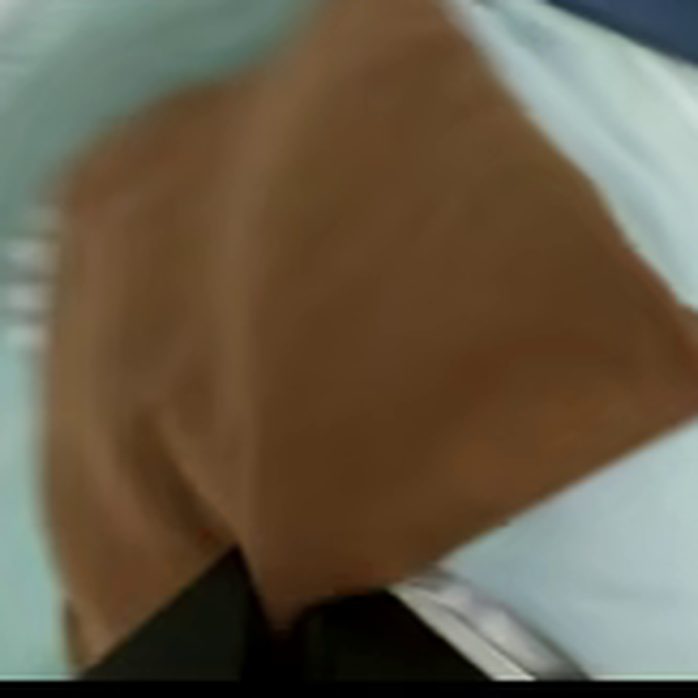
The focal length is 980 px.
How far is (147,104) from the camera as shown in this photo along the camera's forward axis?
0.447 m

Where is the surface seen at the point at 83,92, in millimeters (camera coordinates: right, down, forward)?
(-122, -118, 447)

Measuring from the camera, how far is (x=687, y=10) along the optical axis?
17.34 inches

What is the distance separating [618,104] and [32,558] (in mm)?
357

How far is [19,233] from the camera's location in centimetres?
45.8

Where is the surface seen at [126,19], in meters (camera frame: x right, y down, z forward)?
(-0.101, -0.149, 0.441)

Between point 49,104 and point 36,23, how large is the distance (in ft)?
0.118

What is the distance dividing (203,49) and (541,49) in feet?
0.488

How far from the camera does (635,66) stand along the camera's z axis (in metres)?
0.443

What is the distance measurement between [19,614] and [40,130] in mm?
248

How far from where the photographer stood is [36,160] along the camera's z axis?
1.483 ft

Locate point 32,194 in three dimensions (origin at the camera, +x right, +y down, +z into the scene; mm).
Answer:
(-149, -73, 455)

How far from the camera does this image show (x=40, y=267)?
460mm

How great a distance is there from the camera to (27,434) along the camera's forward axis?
477 mm

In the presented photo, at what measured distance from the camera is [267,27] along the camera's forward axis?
0.435 meters

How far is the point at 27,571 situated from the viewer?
49.5cm

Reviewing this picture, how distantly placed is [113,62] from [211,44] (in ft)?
0.151
